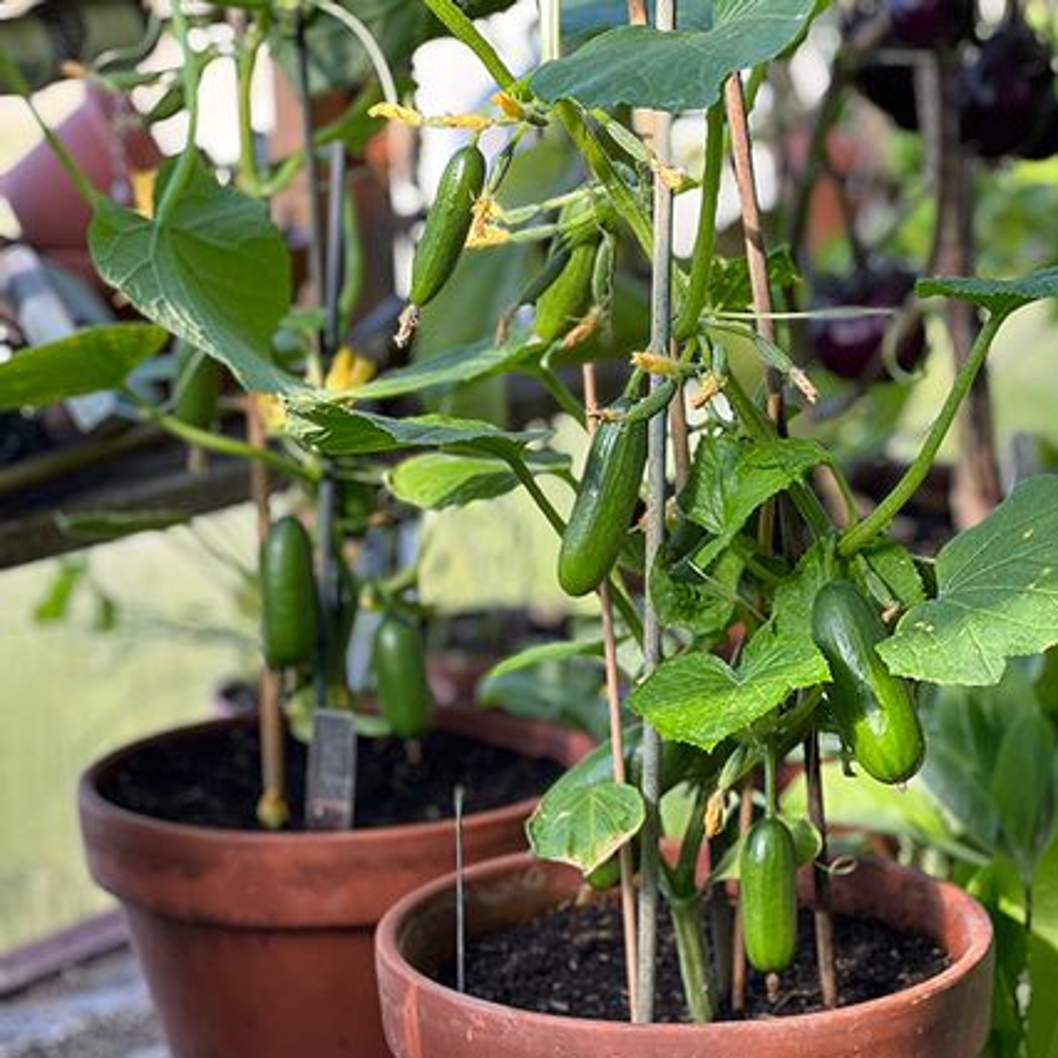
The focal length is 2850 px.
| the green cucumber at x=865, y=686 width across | 0.03 metres |
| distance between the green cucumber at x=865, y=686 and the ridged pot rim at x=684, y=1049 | 0.18 metres |
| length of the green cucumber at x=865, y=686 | 0.09 metres |
